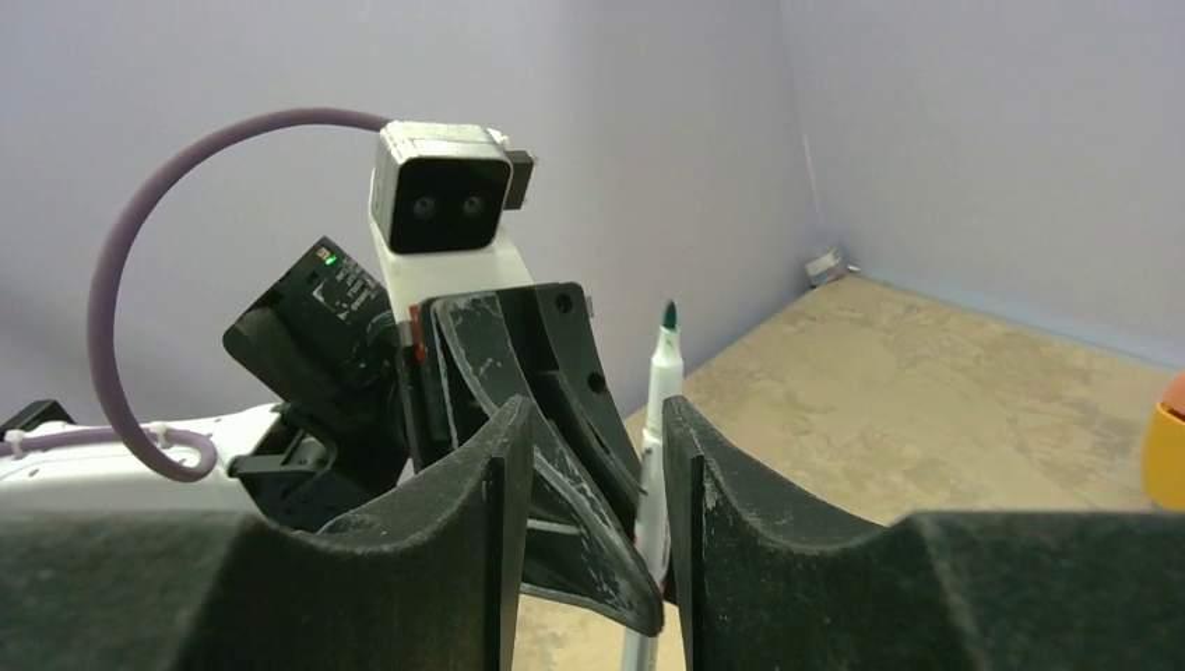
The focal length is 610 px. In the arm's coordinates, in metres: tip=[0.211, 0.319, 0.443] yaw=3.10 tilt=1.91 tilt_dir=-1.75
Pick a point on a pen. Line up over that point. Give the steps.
Pen: pixel (651, 530)
Where the gripper would land: (651, 518)
Gap right in the image ~ -0.001 m
Gap up in the image ~ -0.002 m
Image right, in the arm's axes = (cos(yaw), sin(yaw)) = (cos(3.10), sin(3.10)) = (-0.999, 0.042)
Image up, in the arm's axes = (-sin(yaw), cos(yaw)) = (-0.042, -0.999)
Move = gap right * image right + gap up * image up = -0.001 * (-0.999, 0.042) + (-0.002) * (-0.042, -0.999) = (0.001, 0.002) m
Target = tip + move = (0.211, 0.319) + (0.001, 0.002) = (0.212, 0.321) m
Length of the move = sqrt(0.001**2 + 0.002**2) = 0.002 m
Lined up already (within 0.02 m)? 0.002 < 0.02, so yes
